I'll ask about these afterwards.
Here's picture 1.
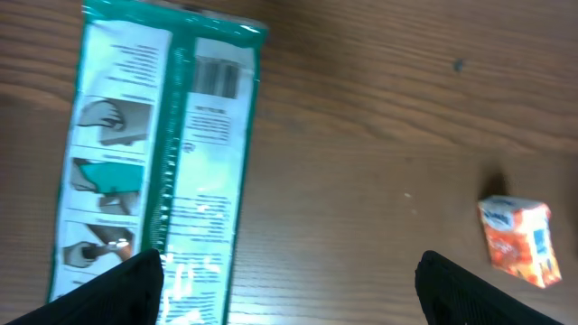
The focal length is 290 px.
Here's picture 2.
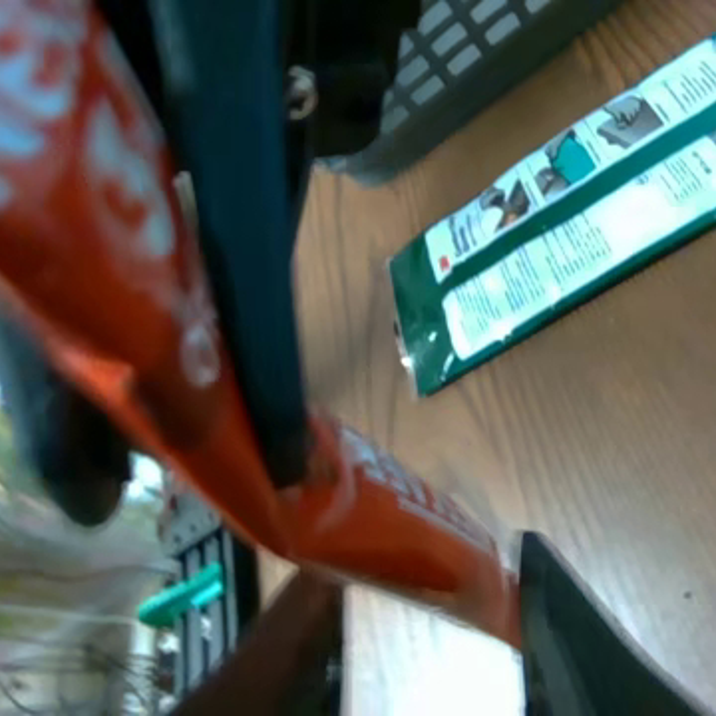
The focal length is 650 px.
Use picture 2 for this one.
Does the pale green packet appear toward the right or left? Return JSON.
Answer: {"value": "right"}
